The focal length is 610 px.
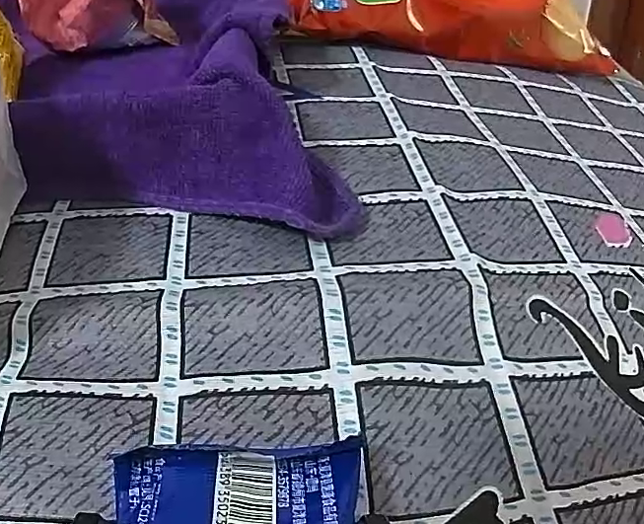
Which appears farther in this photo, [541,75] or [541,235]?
[541,75]

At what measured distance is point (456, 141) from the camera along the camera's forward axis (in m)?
0.24

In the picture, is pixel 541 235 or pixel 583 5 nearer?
pixel 541 235

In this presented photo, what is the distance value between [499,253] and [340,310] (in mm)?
60

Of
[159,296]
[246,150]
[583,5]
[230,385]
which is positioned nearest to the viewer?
[230,385]

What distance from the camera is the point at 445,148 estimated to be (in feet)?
0.78

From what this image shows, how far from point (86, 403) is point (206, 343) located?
0.112 feet

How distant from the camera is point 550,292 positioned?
6.97 inches

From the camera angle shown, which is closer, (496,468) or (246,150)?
(496,468)

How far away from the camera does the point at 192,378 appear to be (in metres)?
0.14

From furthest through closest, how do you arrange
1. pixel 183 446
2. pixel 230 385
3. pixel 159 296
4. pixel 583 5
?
pixel 583 5
pixel 159 296
pixel 230 385
pixel 183 446

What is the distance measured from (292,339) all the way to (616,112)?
0.850 feet

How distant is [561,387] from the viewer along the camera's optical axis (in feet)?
0.49

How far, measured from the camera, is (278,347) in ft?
0.50

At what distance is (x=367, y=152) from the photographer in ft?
0.75

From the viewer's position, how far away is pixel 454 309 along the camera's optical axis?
167 mm

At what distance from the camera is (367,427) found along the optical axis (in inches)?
5.33

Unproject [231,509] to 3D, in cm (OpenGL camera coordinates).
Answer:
(-1.6, -4.6, -10.6)

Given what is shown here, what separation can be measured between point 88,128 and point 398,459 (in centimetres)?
14.0

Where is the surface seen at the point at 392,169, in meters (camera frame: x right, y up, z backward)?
(0.026, 0.034, -0.221)

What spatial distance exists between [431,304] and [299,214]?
48 millimetres

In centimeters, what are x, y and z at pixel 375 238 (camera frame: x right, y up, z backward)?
(1.7, 0.8, -19.0)
